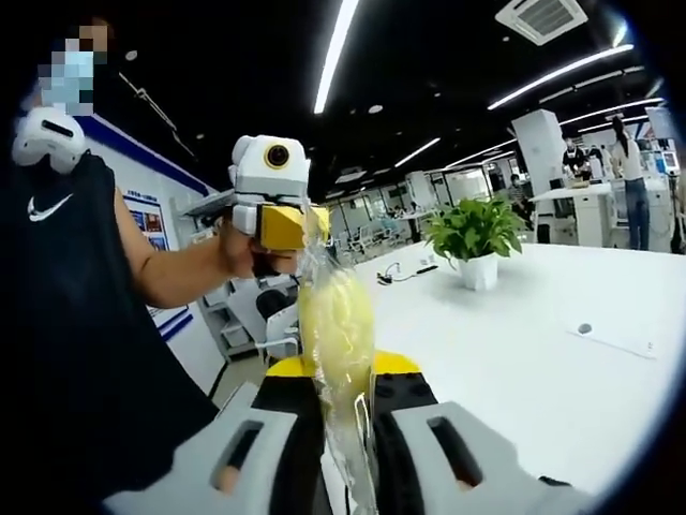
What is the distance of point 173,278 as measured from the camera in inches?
11.73

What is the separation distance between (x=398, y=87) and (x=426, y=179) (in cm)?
315.3

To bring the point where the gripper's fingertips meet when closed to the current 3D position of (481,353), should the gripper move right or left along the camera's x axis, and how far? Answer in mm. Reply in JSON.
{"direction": "right", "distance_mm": 303}

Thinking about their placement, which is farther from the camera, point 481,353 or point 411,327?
point 411,327

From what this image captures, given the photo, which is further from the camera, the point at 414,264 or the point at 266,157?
the point at 414,264

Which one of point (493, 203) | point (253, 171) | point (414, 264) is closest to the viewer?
point (253, 171)

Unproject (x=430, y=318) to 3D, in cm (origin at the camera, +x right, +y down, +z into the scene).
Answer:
(27.5, 20.5, 66.8)

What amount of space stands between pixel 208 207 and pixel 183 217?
38.3 cm

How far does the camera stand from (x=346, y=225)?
557.7 centimetres

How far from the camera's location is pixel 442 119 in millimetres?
3596

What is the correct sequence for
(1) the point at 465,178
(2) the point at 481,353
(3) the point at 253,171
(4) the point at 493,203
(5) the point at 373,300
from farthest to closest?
1. (1) the point at 465,178
2. (5) the point at 373,300
3. (4) the point at 493,203
4. (2) the point at 481,353
5. (3) the point at 253,171

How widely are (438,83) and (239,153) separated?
11.758 feet

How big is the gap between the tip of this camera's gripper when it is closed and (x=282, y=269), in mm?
149

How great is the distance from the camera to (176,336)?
5.142 ft

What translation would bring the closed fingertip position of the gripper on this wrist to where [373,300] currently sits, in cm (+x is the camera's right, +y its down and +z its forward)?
(11.6, 15.0, 84.8)

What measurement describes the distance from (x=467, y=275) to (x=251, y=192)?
2.443 feet

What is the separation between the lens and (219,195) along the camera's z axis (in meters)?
2.130

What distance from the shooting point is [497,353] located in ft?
1.268

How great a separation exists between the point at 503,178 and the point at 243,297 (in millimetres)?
5829

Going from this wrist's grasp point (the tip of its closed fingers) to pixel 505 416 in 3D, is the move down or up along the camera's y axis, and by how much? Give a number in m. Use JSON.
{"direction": "down", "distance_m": 0.211}

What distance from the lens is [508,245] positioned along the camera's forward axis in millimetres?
634

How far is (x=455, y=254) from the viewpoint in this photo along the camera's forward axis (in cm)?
71.7

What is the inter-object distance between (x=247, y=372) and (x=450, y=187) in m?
5.630

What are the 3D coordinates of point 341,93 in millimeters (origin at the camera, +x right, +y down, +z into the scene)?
(-43, -2148, 2479)

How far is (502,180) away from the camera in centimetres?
434.2

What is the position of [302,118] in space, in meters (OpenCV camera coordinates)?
(-0.609, -1.978, 2.834)

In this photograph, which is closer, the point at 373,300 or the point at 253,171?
the point at 253,171
